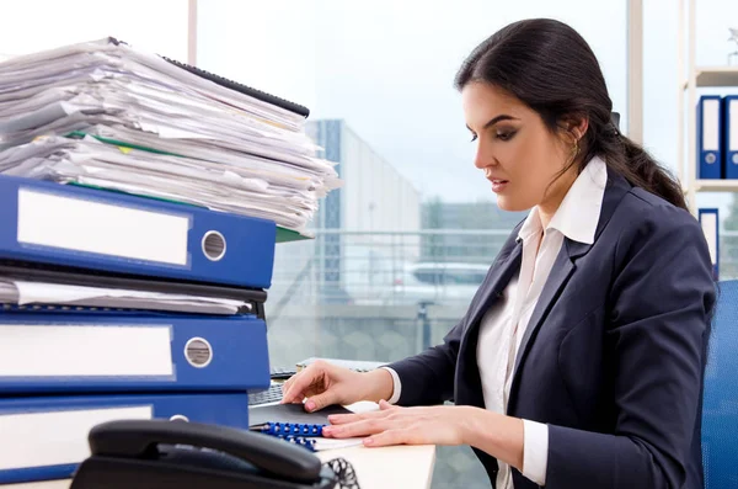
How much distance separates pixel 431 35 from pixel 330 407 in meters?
2.10

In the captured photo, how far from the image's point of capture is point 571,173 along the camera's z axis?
1398mm

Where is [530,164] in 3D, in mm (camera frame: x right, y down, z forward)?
(292, -144, 1371)

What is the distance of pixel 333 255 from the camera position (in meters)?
3.05

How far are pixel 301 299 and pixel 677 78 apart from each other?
5.43ft

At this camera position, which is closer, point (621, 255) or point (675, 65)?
point (621, 255)

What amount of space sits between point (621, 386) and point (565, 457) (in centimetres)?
15

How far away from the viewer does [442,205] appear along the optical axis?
116 inches

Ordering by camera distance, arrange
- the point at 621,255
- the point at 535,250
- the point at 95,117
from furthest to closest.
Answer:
the point at 535,250 → the point at 621,255 → the point at 95,117

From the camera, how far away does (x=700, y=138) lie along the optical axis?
2529mm

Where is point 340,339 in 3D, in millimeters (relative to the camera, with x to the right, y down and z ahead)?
(-116, 381, 3061)

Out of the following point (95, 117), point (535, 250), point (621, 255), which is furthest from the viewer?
point (535, 250)

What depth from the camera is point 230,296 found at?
763mm

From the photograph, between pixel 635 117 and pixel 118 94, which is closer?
pixel 118 94

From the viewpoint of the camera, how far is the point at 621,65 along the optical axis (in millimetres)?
2924

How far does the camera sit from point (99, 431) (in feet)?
1.60

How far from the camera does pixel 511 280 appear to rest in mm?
1513

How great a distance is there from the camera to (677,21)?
280 cm

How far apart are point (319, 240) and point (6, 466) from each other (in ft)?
8.04

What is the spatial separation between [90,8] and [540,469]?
1.41 metres

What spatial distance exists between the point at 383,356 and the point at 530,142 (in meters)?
1.79

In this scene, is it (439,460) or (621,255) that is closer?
(621,255)

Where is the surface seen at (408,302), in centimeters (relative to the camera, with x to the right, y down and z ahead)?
(16, 23, 300)
